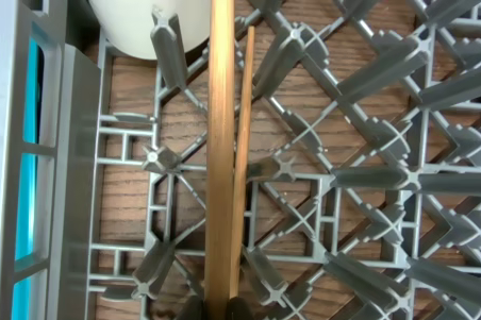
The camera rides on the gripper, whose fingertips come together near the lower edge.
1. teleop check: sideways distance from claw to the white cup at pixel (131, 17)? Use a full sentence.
Compared with the fingertips, the white cup at pixel (131, 17) sits off to the side by 1.6 inches left.
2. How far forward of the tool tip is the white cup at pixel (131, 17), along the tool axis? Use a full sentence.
In the gripper's forward direction, the gap from the tips to the white cup at pixel (131, 17) measures 4.2 inches.
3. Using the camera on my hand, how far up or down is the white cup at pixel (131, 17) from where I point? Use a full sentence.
In gripper coordinates, the vertical delta from the gripper's pointing axis to the white cup at pixel (131, 17) is 3.1 inches up.
